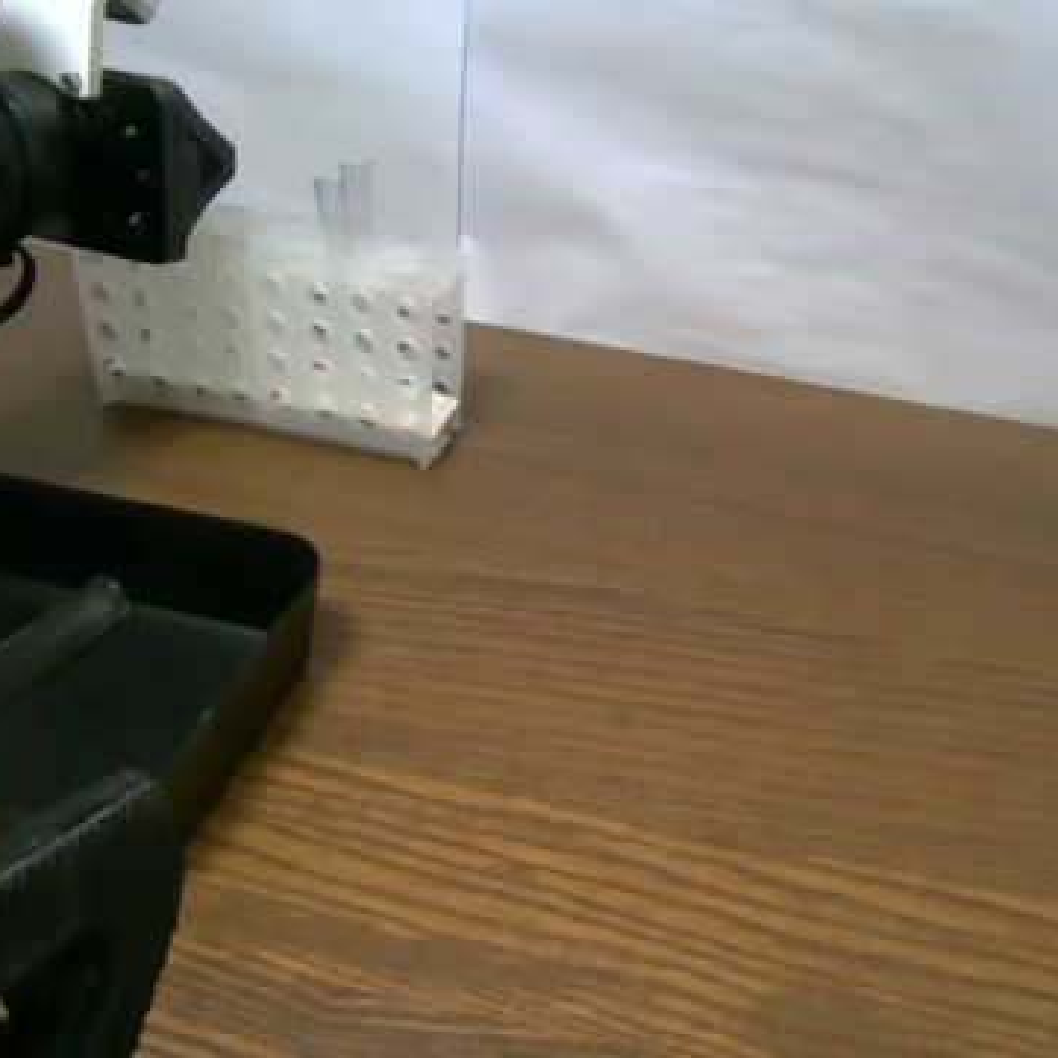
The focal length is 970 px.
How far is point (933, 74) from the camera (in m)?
0.528
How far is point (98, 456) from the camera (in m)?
0.456
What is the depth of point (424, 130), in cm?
57.7
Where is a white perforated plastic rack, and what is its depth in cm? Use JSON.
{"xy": [286, 336], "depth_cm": 46.6}
